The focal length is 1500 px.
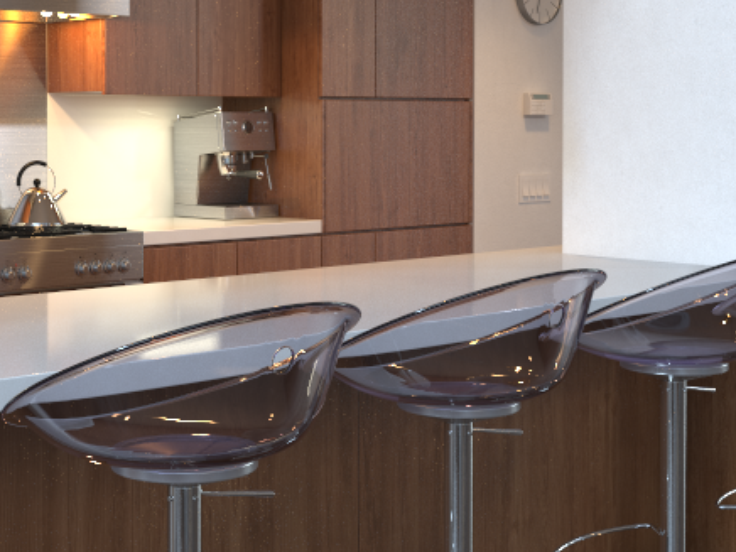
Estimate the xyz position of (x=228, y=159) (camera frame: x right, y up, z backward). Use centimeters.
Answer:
(-55, 46, -590)

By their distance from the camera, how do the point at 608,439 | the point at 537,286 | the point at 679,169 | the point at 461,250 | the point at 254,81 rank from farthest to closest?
the point at 461,250 > the point at 254,81 > the point at 679,169 > the point at 608,439 > the point at 537,286

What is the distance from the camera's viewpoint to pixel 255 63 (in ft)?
19.2

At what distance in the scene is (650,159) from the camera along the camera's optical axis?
168 inches

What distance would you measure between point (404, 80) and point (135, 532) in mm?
3601

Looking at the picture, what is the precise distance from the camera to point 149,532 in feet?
9.42

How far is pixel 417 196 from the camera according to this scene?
6269 mm

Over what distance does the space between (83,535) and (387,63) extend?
3.63 m

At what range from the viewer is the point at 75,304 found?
3184 millimetres

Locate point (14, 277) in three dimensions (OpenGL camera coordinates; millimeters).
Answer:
(-1155, -8, -4841)

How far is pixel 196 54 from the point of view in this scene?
565 centimetres

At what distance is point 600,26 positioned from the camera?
433 cm

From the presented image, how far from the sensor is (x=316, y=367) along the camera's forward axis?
206 centimetres

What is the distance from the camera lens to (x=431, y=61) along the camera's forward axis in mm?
6270

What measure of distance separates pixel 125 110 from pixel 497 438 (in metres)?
2.79

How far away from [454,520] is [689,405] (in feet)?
5.57

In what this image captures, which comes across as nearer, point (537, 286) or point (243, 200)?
point (537, 286)

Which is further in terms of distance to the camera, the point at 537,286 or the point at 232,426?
the point at 537,286

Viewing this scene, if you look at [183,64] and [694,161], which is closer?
[694,161]

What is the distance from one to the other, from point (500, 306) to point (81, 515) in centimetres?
90

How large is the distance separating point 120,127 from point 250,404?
4043 millimetres

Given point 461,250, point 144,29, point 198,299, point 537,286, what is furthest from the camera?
point 461,250

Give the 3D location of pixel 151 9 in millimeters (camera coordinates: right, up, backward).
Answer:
(-805, 990, -5470)
